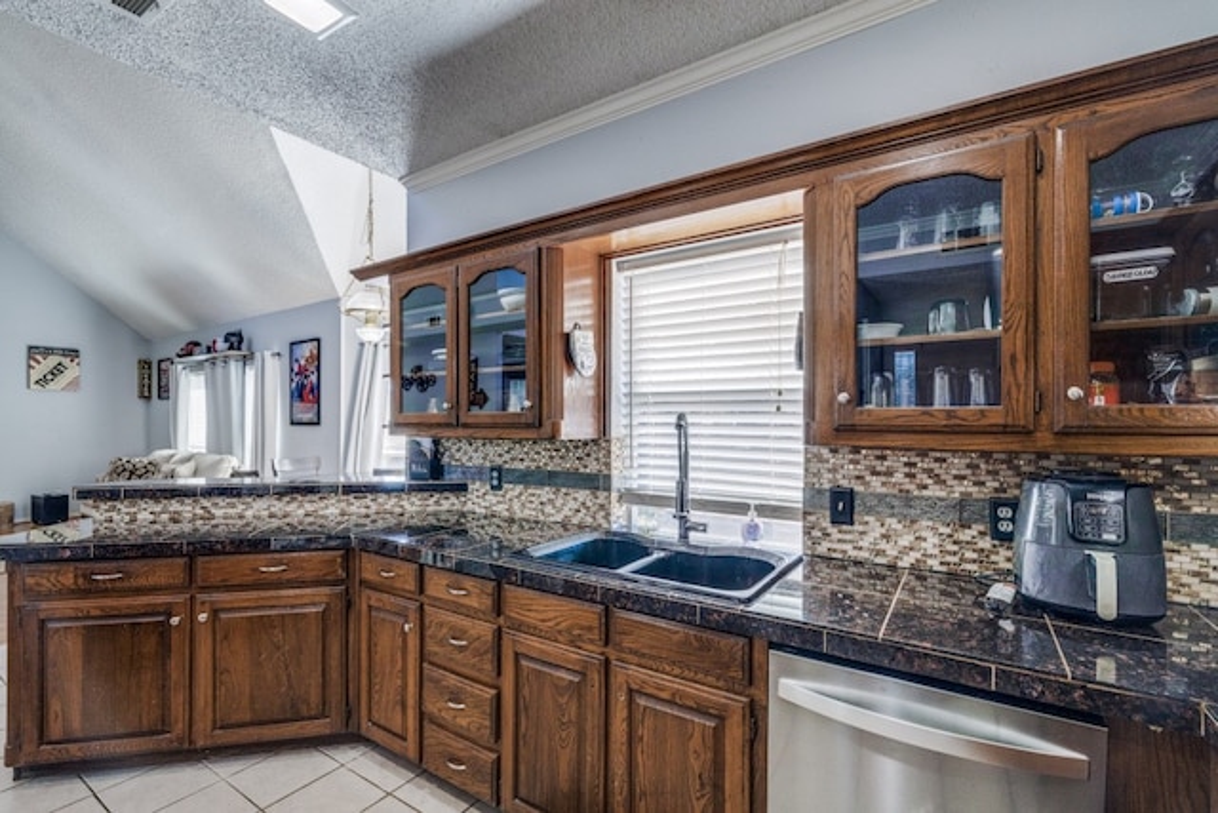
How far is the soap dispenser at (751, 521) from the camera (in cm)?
211.3
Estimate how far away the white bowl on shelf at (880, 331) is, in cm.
158.8
